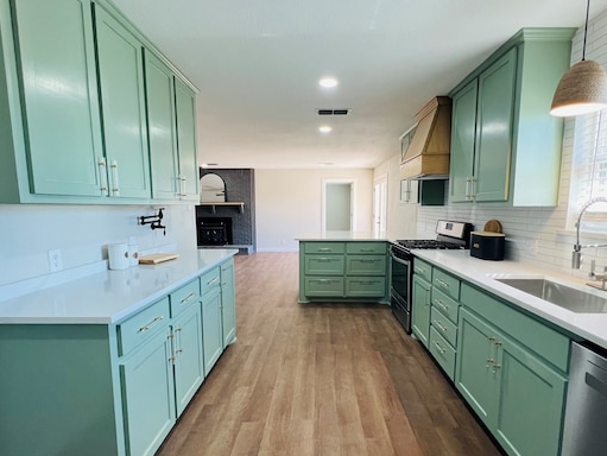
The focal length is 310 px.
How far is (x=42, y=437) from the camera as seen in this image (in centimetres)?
129

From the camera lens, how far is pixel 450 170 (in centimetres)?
307

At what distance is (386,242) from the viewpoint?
3.95 meters

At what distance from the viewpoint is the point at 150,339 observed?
4.96 ft

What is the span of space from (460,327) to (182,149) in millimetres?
2575

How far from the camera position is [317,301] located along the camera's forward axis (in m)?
4.26

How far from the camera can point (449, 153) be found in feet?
10.2

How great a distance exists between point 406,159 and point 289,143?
220cm

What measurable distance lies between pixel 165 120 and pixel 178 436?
2.15m

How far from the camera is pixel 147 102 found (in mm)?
2139

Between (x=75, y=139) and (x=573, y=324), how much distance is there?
2225mm

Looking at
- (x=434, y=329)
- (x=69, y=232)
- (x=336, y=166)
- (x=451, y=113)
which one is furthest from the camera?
(x=336, y=166)

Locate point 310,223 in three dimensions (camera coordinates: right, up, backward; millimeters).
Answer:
(231, 99, -8657)

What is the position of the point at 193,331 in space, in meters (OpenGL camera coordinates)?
(-0.72, -0.69, -2.02)

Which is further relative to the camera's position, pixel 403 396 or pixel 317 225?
pixel 317 225

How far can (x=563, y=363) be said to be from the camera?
44.5 inches

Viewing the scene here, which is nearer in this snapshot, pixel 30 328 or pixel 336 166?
pixel 30 328

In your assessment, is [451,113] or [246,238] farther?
[246,238]

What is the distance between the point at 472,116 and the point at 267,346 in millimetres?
2757

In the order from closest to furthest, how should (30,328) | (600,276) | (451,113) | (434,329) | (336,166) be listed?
(30,328)
(600,276)
(434,329)
(451,113)
(336,166)

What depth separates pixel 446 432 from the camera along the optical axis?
68.6 inches

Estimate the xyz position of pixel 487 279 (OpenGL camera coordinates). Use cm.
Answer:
(108, -30, -174)

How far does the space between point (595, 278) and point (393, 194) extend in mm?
4711
